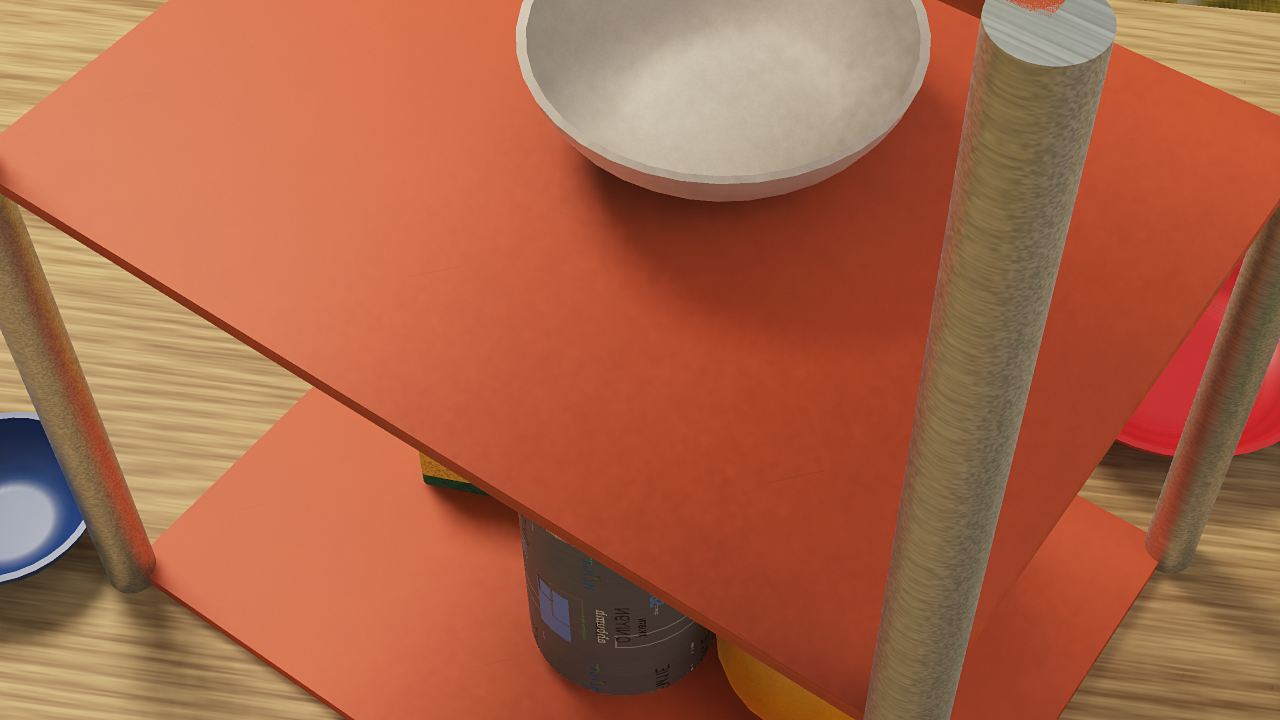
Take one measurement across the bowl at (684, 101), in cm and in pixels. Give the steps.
True size ≈ 10.9 cm
Edge pixels: (536, 101), (912, 101)
Size in the image = 912 - 536 = 376 px
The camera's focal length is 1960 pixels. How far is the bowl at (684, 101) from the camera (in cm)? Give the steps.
Distance = focal length · true size / size in the image = 1960 · 10.9 / 376 = 56.8 cm
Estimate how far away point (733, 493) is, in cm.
52.3
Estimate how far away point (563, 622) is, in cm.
71.3
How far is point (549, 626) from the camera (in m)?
0.725
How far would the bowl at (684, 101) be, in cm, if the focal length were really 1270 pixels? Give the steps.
Distance = focal length · true size / size in the image = 1270 · 10.9 / 376 = 36.8 cm
